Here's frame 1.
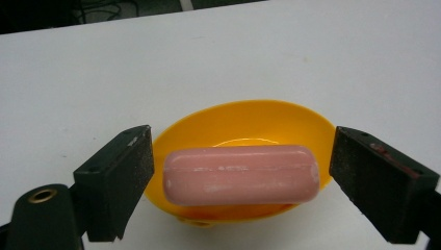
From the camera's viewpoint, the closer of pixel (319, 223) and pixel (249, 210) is pixel (249, 210).
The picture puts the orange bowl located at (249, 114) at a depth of 16 cm.
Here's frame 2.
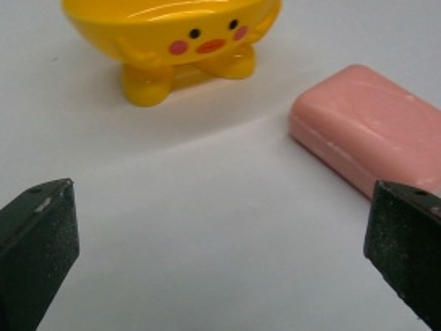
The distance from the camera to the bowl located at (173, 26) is 16 cm.
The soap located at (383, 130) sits 17 cm from the camera.
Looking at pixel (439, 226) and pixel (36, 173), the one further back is pixel (36, 173).
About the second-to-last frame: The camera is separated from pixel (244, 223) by 17 cm.
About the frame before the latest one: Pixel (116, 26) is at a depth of 28 cm.
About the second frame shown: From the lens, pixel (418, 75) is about 24 cm away.
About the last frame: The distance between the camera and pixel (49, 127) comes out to 19 cm.
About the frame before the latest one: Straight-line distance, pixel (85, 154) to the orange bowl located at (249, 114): 14 cm.
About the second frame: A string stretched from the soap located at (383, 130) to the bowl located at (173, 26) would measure 11 cm.
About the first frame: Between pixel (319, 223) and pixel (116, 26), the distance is 30 cm.
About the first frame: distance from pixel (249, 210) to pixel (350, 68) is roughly 22 cm
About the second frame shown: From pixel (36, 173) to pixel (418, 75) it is 24 cm.
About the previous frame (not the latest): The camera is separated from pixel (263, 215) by 12 cm.
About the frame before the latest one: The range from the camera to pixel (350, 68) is 26 cm.
